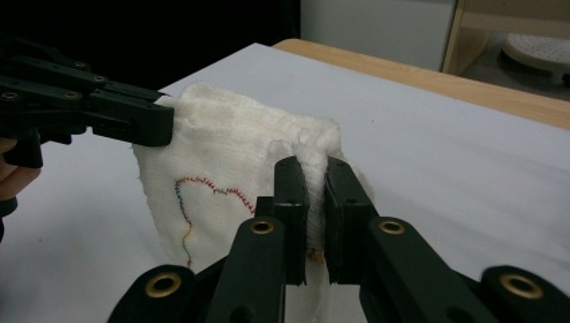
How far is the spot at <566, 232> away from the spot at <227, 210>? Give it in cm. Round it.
27 cm
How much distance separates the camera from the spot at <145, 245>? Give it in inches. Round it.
11 in
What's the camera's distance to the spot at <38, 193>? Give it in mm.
350 mm
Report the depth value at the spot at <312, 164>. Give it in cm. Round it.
10 cm
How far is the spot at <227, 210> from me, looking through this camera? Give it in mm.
130 mm
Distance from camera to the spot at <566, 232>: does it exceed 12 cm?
yes
